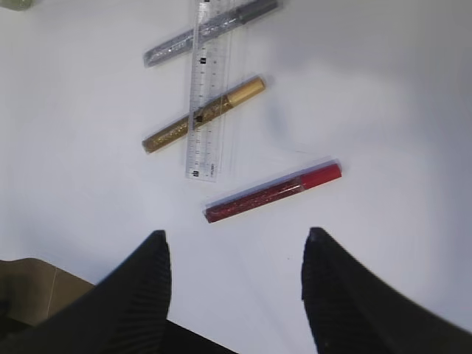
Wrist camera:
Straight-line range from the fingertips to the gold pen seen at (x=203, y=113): 21.4 cm.
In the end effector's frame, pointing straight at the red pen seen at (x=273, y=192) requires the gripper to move down.
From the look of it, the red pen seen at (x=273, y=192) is 31.6 cm from the camera.
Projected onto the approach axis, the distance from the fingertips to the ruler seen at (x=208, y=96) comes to 21.6 cm.
